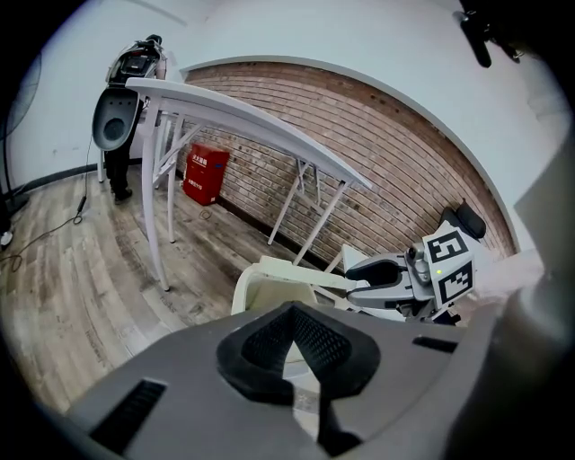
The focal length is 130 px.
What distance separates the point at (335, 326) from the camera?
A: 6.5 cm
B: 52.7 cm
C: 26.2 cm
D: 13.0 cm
A
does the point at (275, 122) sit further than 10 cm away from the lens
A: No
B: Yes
B
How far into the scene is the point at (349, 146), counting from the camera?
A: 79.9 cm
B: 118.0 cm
A
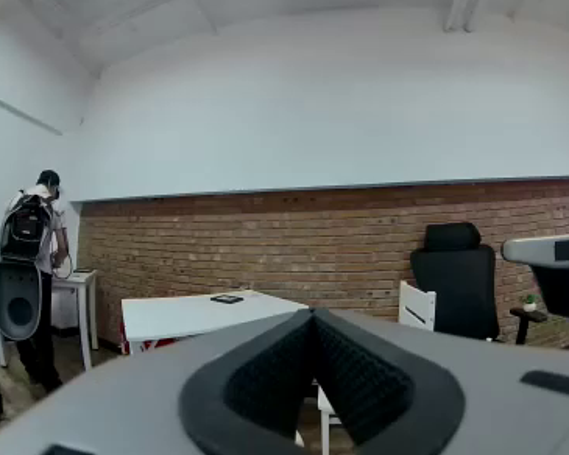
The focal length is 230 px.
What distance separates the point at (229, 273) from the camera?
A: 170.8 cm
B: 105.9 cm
A
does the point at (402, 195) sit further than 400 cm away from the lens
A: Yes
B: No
B
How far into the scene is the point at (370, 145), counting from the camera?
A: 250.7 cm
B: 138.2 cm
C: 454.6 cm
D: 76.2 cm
B
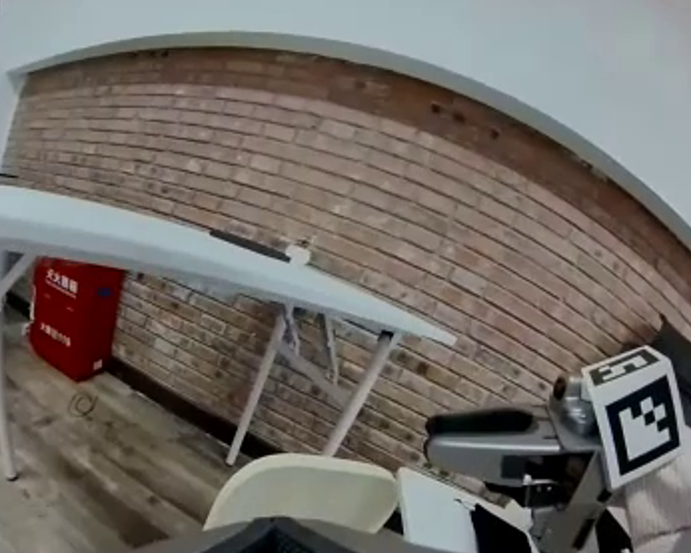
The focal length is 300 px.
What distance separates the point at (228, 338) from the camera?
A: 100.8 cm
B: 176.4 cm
A
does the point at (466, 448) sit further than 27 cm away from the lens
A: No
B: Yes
A
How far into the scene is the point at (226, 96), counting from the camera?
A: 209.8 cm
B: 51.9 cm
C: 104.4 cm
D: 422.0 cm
C
